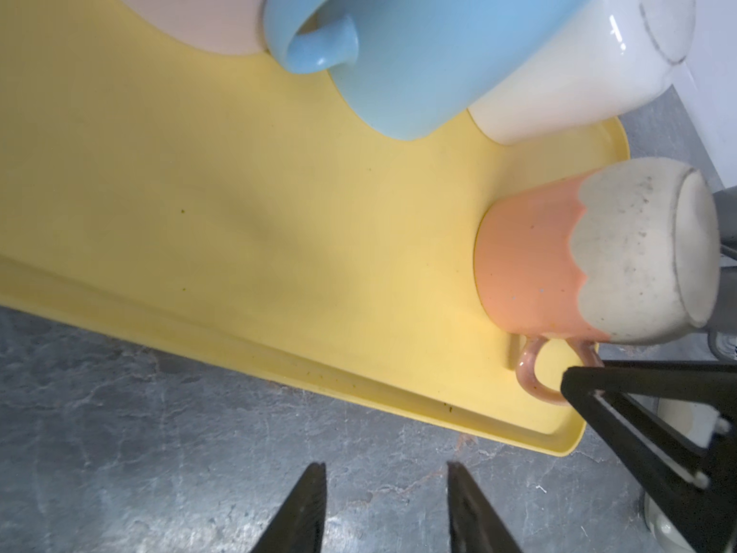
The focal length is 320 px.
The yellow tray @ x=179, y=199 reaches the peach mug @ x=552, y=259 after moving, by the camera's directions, 15.9 cm right, 1.6 cm down and 4.3 cm forward.
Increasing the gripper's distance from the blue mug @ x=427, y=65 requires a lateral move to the left.
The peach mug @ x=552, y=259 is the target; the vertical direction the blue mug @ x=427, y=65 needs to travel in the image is down.
